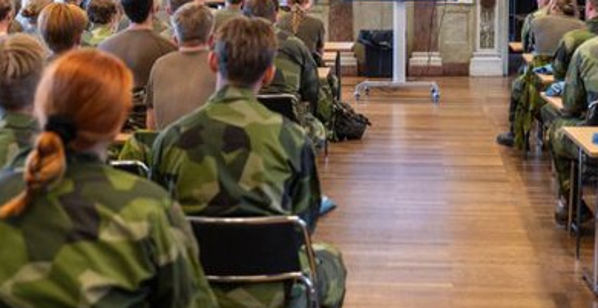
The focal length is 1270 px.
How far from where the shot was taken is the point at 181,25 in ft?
17.1

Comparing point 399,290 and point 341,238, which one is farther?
point 341,238

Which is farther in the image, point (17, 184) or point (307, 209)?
point (307, 209)

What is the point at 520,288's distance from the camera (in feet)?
18.5

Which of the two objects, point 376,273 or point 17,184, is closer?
point 17,184

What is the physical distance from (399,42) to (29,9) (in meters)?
5.76

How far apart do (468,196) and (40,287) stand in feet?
18.3

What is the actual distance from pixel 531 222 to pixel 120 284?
194 inches

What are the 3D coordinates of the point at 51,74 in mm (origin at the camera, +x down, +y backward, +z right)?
(-150, -2399, -465)

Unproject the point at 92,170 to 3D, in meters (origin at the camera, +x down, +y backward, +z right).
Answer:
(0.03, -2.38, -0.38)

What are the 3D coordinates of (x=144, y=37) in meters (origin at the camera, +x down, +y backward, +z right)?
(-0.57, -6.23, -0.75)

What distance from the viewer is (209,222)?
3.16m

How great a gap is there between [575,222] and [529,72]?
2329 millimetres

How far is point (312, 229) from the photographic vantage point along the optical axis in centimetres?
357

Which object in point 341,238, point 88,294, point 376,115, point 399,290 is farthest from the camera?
point 376,115

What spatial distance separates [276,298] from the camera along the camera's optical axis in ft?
10.9

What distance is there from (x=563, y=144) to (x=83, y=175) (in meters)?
4.63

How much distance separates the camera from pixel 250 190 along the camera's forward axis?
3.32 meters

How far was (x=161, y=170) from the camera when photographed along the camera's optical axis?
3.37 meters

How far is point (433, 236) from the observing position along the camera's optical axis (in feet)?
21.8

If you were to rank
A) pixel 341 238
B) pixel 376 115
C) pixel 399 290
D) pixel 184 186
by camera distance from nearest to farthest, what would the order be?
1. pixel 184 186
2. pixel 399 290
3. pixel 341 238
4. pixel 376 115

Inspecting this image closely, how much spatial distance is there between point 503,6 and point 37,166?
1375cm

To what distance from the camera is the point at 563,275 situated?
5.88 metres
